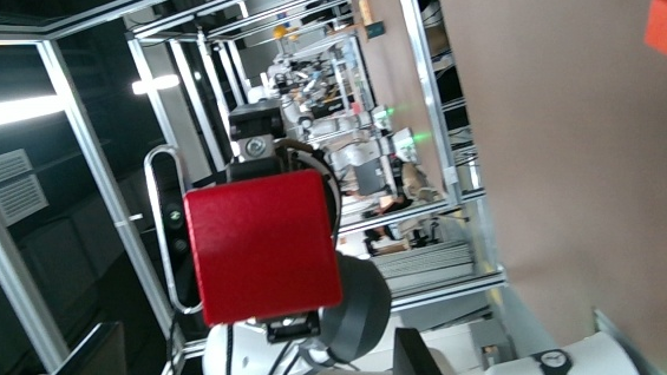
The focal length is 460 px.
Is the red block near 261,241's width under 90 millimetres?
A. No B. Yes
B. Yes
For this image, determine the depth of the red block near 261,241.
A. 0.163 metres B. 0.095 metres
A. 0.163 metres
